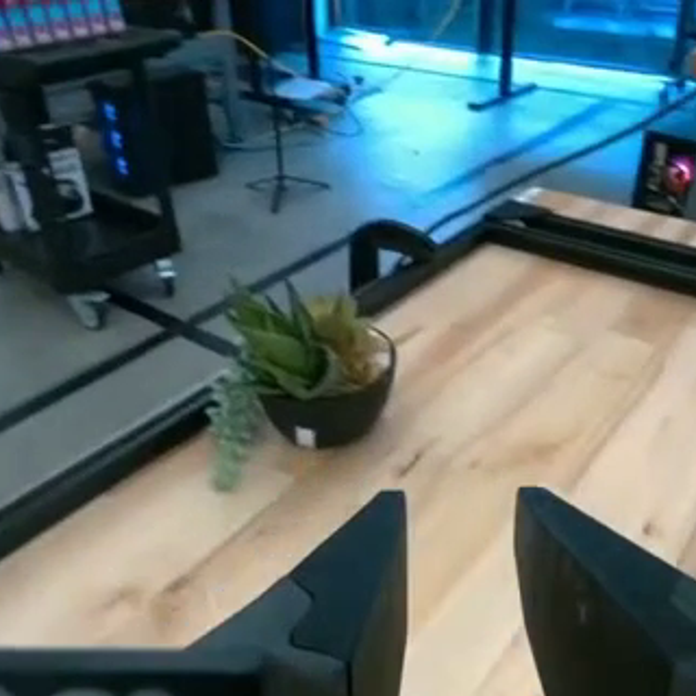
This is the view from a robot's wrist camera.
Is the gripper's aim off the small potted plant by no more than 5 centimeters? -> Nope
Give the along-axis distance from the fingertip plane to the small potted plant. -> 32.2 centimeters
